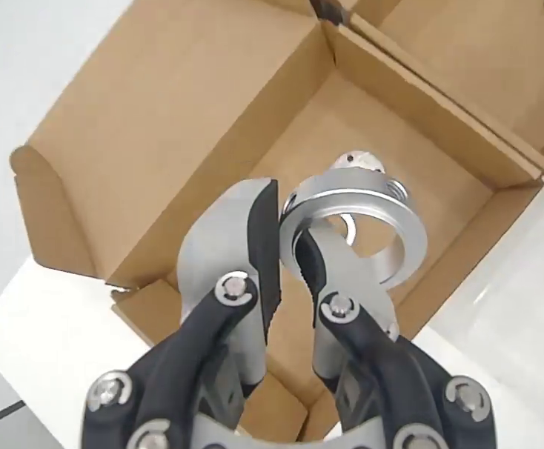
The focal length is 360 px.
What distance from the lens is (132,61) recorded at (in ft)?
1.422

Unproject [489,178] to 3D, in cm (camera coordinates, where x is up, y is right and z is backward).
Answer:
(4.3, 20.2, -31.7)

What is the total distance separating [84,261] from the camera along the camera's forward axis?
0.345m

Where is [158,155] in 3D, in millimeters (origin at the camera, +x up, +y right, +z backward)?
(67, -110, -346)

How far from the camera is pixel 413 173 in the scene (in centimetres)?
34.0

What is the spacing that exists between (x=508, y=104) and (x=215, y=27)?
308mm

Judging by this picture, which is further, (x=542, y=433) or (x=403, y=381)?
(x=542, y=433)

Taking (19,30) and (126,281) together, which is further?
(19,30)

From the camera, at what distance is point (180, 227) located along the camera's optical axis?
1.166 feet

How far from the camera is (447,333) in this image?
1.092ft

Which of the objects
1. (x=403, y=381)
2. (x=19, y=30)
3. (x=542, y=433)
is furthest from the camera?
(x=19, y=30)

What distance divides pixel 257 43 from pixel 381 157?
0.530 feet

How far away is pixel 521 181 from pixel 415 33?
179 millimetres

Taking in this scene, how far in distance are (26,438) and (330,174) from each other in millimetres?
786

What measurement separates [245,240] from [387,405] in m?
0.047

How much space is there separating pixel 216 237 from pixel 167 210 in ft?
0.826

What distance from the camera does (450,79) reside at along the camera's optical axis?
335 mm

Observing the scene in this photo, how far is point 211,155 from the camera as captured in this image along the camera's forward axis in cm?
32.1

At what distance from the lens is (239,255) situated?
87 mm

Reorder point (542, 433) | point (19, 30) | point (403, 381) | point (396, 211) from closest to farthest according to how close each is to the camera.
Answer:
1. point (403, 381)
2. point (396, 211)
3. point (542, 433)
4. point (19, 30)

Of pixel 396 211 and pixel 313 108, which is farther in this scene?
pixel 313 108

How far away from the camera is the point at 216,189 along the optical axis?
0.353m

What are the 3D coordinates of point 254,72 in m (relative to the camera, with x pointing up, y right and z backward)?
(0.137, -0.016, -0.318)
